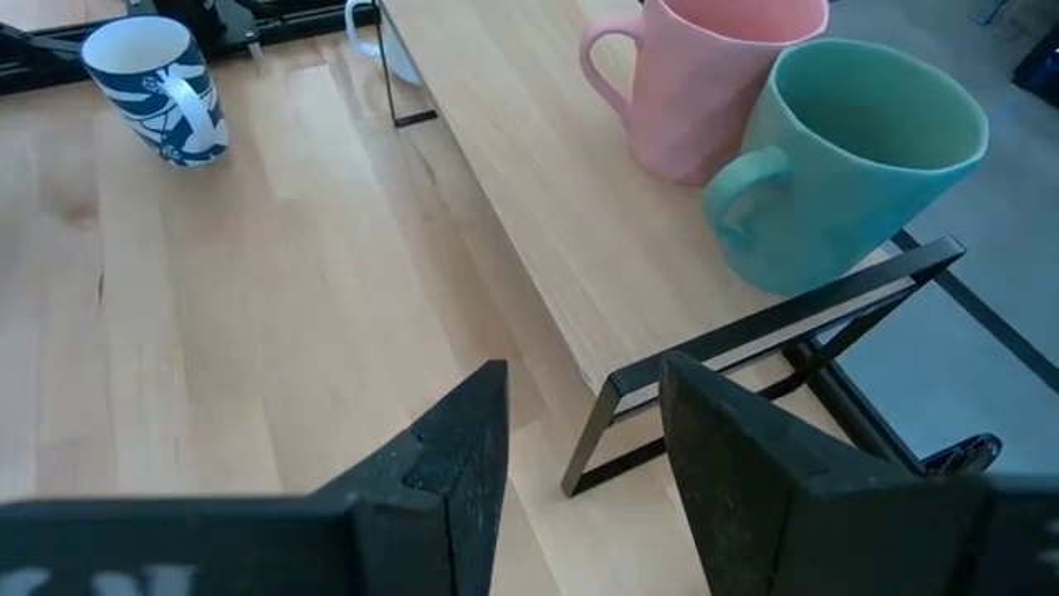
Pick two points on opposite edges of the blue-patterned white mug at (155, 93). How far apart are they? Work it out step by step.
Actual span ≈ 8.3 cm
Opposite edges: (125, 118), (203, 56)
Span in pixels = √((203 − 125)² + (118 − 56)²) = 100 px
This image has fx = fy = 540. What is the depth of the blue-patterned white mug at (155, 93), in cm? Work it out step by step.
Depth = focal length × actual span ÷ span in pixels = 540 × 8.3 ÷ 100 = 44.8 cm
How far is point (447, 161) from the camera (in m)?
0.531
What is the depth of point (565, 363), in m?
0.418
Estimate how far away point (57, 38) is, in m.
0.562
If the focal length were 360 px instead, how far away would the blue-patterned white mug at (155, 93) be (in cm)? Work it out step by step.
Depth = focal length × actual span ÷ span in pixels = 360 × 8.3 ÷ 100 = 29.9 cm
